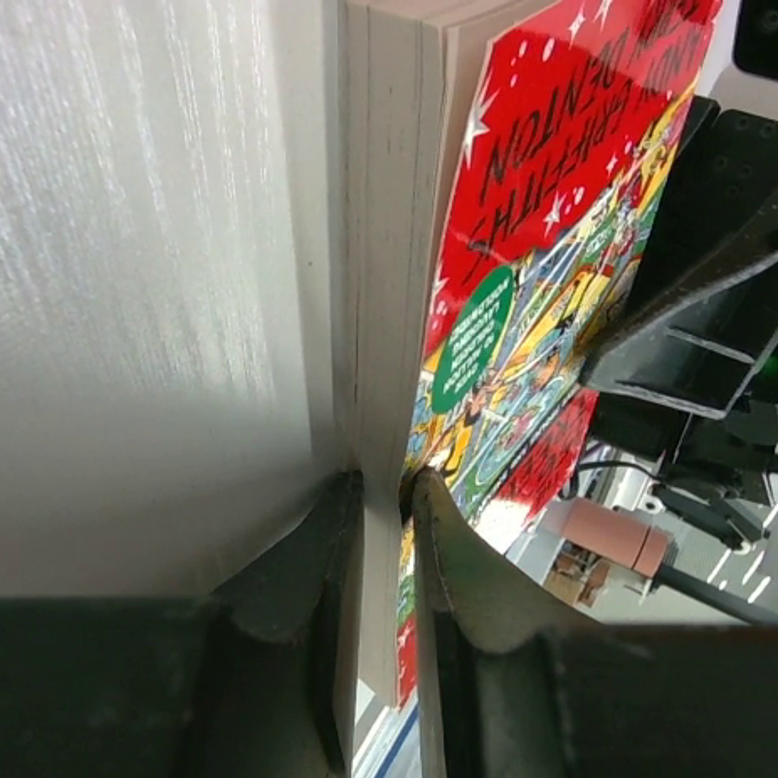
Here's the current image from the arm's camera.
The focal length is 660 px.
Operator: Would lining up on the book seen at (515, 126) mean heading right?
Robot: yes
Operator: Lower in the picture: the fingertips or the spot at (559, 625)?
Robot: the spot at (559, 625)
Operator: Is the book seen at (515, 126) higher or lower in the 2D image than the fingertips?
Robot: higher
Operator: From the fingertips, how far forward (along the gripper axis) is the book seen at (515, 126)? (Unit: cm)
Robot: approximately 1.3 centimeters
